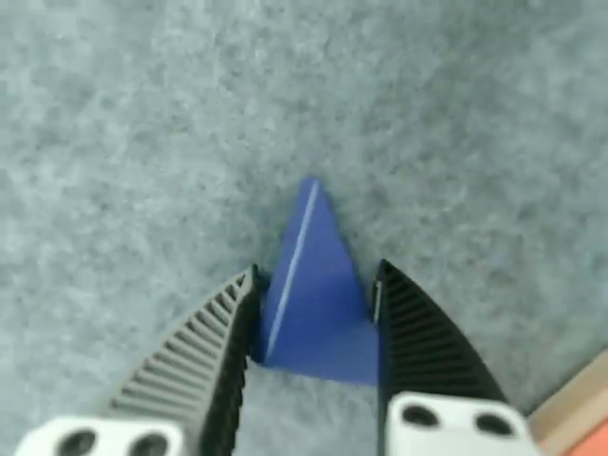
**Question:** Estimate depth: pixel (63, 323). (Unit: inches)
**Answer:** 4.8 in.

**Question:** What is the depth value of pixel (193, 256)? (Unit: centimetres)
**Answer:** Depth: 12.1 cm.

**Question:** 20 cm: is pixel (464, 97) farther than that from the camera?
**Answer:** No.

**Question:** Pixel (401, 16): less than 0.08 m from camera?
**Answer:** No.

